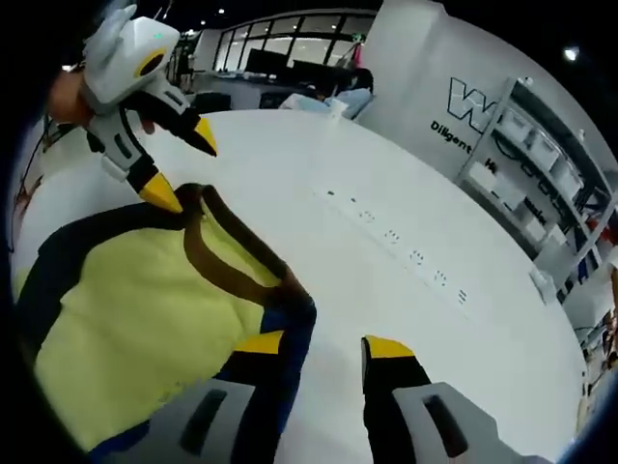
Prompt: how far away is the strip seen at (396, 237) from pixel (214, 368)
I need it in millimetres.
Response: 244

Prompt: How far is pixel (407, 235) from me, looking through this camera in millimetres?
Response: 266

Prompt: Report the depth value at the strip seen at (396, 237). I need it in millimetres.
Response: 255

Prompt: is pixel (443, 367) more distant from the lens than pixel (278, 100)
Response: no

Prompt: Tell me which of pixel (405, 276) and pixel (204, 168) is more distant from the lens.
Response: pixel (204, 168)

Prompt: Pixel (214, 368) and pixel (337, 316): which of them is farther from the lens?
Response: pixel (337, 316)

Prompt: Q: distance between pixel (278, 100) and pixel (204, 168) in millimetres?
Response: 1948

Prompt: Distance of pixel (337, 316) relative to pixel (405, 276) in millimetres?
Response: 98

